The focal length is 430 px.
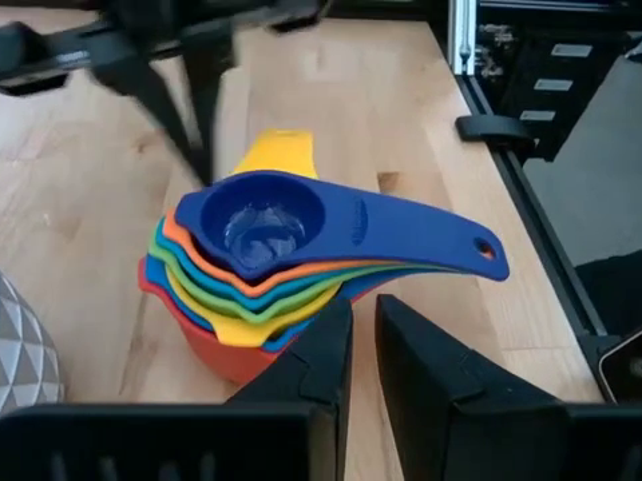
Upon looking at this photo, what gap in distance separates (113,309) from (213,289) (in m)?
0.095

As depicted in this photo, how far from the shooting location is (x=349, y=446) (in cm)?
18.2

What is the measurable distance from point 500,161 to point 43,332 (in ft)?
0.972

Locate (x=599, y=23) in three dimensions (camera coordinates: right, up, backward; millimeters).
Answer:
(299, 233, -461)

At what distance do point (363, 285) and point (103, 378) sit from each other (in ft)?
0.421

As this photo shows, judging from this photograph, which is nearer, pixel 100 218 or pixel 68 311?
pixel 68 311

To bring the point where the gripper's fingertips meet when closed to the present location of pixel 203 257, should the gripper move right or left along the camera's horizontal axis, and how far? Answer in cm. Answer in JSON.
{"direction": "left", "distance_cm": 5.4}

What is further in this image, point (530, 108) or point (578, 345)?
point (530, 108)

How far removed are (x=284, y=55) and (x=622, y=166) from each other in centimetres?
160.6

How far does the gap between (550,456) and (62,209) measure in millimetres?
286

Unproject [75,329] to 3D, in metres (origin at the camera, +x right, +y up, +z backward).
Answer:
(-0.120, -0.043, -0.210)

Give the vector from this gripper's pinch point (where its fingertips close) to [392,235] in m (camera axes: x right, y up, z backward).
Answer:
(0.016, 0.022, -0.054)

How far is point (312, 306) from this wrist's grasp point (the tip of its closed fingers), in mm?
48

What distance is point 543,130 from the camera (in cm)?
54.7

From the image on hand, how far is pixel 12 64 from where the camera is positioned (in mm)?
198

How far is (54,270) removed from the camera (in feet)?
0.759

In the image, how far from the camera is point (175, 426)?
0.035 m

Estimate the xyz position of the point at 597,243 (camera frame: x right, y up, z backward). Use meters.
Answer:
(0.820, -0.010, -1.274)

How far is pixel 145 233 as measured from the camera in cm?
25.2

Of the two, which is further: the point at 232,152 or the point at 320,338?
the point at 232,152

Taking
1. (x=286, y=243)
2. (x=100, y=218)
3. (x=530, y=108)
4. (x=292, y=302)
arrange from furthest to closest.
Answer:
(x=530, y=108) > (x=100, y=218) > (x=286, y=243) > (x=292, y=302)

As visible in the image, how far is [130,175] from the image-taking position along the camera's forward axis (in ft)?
0.927

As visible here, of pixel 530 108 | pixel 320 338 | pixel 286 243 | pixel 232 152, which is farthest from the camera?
pixel 530 108

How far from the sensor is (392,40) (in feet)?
1.403

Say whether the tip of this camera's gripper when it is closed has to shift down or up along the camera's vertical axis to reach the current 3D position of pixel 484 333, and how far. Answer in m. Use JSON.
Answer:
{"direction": "down", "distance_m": 0.027}

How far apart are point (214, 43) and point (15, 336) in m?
0.159

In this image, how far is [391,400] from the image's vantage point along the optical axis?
8.9 centimetres
